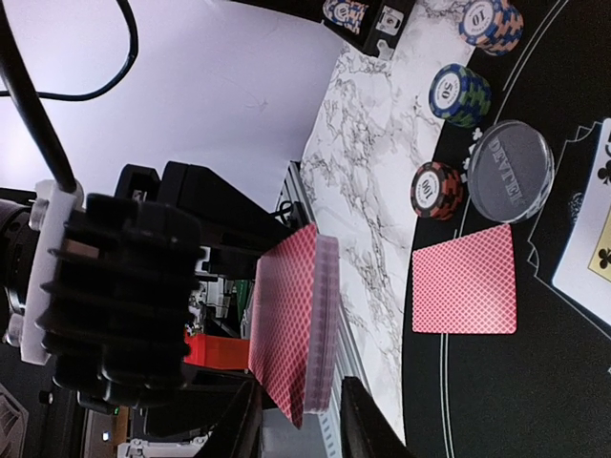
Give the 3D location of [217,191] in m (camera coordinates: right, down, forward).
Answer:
(-0.033, -0.014, 0.130)

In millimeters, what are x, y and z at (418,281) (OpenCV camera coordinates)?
(92, 41, 238)

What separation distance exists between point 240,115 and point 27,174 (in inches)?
19.78

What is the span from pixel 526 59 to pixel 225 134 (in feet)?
1.735

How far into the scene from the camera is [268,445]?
21.90 inches

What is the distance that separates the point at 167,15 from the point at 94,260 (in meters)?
0.554

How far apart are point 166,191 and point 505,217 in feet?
0.563

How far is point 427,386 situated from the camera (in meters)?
0.206

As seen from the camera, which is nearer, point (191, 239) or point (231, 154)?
point (191, 239)

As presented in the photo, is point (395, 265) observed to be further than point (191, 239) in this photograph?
Yes

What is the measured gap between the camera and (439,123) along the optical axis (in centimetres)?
23.7

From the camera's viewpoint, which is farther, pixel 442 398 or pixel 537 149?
pixel 442 398

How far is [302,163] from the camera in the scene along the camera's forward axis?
571 mm

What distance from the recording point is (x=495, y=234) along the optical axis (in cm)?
17.3

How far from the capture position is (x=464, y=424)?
0.165 metres

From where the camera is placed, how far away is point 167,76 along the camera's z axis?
50.2 cm

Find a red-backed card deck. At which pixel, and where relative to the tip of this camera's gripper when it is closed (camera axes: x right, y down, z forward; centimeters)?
[290,324], offset (-0.4, -1.7, 1.9)

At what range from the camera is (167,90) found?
517 millimetres
